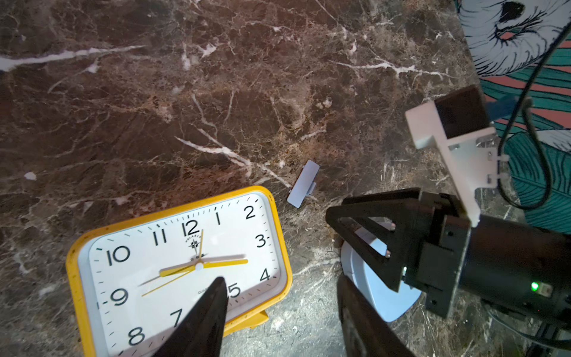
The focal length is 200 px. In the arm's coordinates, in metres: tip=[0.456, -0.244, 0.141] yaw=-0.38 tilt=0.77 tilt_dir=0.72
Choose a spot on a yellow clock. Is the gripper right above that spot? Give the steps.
Yellow clock: pixel (143, 265)
Spot straight below the gripper: (238, 254)
Gap right in the picture ≈ -0.071 m
Gap up in the picture ≈ -0.003 m
Picture right, in the arm's axes = (cos(yaw), sin(yaw)) = (cos(-0.38), sin(-0.38)) = (0.929, -0.371)
Picture up, in the arm's axes = (-sin(yaw), cos(yaw)) = (0.371, 0.929)
Move = gap right × picture right + gap up × picture up = -0.071 × (0.929, -0.371) + (-0.003) × (0.371, 0.929) = (-0.067, 0.024) m
Goal = tip + move = (0.456, -0.244) + (-0.067, 0.024) = (0.389, -0.220) m
Length of the move = √((-0.067)² + 0.024²) = 0.071 m
Lined up (within 0.02 m)? 0.071 ≥ 0.02, so no
